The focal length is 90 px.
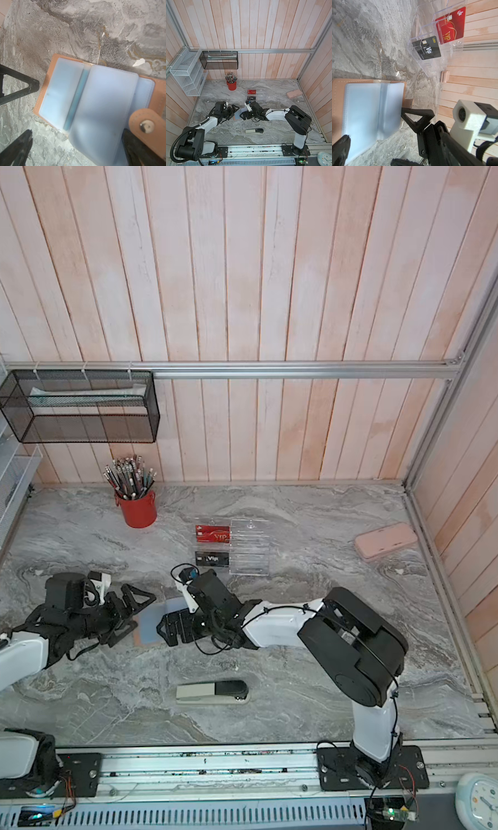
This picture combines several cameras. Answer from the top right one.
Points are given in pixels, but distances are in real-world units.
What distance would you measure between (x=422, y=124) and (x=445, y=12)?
219mm

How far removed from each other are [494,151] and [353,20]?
89.3cm

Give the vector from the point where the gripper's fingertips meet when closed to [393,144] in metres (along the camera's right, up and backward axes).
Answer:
(-0.033, -0.086, -0.121)

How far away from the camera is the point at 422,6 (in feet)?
0.828

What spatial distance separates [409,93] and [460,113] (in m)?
0.132

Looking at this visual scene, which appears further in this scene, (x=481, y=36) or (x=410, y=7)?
(x=481, y=36)

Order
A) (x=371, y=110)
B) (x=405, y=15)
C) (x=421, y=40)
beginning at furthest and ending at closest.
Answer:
(x=421, y=40), (x=405, y=15), (x=371, y=110)

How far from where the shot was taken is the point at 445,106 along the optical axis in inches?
31.10

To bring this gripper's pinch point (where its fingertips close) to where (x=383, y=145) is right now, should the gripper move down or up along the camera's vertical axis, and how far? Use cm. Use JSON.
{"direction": "down", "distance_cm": 6.7}

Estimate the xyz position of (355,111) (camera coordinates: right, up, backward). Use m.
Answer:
(-0.073, -0.033, -0.102)

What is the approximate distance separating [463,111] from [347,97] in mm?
153

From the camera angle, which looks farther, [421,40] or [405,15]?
[421,40]

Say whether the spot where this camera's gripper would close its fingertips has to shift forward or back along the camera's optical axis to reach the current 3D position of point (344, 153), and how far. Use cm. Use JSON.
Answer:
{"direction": "back", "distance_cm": 2.1}

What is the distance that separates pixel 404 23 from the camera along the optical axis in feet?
0.626

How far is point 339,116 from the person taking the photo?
8.5cm

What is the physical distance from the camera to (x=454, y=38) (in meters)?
0.271

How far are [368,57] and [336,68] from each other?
4.5cm

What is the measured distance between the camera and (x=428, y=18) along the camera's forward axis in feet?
0.998

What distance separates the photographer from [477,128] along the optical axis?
0.132 m

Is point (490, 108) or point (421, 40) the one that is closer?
point (490, 108)

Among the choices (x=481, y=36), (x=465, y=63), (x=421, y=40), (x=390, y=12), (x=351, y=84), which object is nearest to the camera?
(x=351, y=84)

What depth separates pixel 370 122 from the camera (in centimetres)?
12.7

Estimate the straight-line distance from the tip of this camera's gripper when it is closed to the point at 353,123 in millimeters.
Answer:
56

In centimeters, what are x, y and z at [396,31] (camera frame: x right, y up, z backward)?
(-3.5, 8.9, -17.2)

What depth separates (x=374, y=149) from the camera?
15.5 cm

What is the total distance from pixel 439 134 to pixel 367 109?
15.0 cm

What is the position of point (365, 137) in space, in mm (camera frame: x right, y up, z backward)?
(-71, -74, -121)
